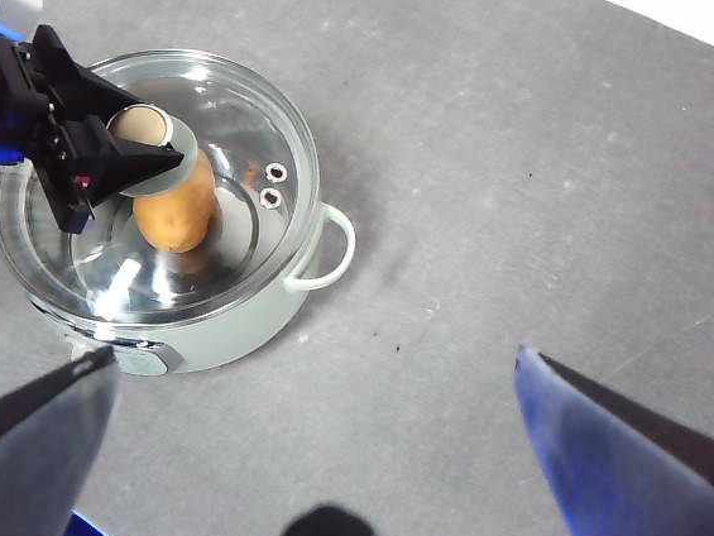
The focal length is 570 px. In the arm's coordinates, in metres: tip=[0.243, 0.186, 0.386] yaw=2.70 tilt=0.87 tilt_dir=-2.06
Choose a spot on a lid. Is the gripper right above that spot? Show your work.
Lid: at (100, 276)
Going straight down, the gripper lands at: (286, 499)
Offset right in the image ≈ -0.169 m
Offset up in the image ≈ 0.173 m
Image right, in the arm's axes = (cos(yaw), sin(yaw)) = (cos(2.70), sin(2.70)) = (-0.904, 0.427)
Image up, in the arm's axes = (-sin(yaw), cos(yaw)) = (-0.427, -0.904)
Move = offset right × image right + offset up × image up = -0.169 × (-0.904, 0.427) + 0.173 × (-0.427, -0.904) = (0.079, -0.229) m
Target = tip + move = (0.243, 0.186) + (0.079, -0.229) = (0.322, -0.043) m
Distance to move = √(0.079² + (-0.229)²) = 0.242 m
Lined up (within 0.02 m)? 0.242 ≥ 0.02, so no
